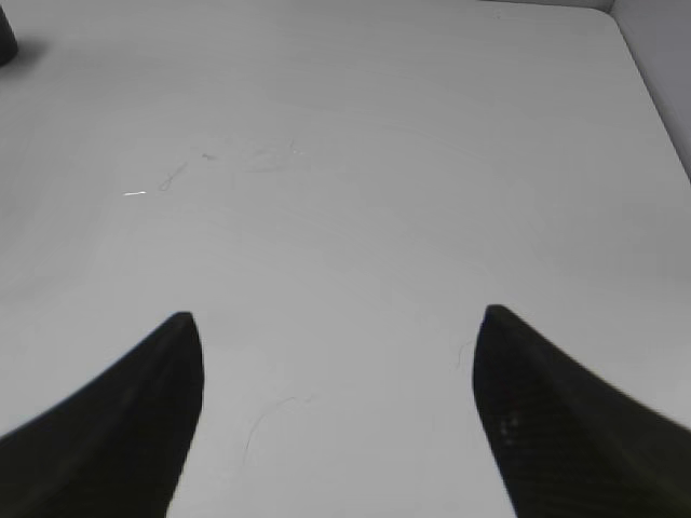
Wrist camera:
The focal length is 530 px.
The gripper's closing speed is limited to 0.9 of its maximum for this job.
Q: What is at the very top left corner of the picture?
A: Part of a dark, rounded object
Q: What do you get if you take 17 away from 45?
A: Taking 17 away from 45 leaves 28.
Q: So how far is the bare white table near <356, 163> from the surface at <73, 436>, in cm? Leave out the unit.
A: 38.3
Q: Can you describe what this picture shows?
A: Two dark, blurry gripper fingers are over a mostly bare, pale surface with a few faint scuffs and marks, and part of a dark object shows at the upper left edge.
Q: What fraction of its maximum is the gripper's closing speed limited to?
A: 0.9 of its maximum
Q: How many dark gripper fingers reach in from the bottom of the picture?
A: Two
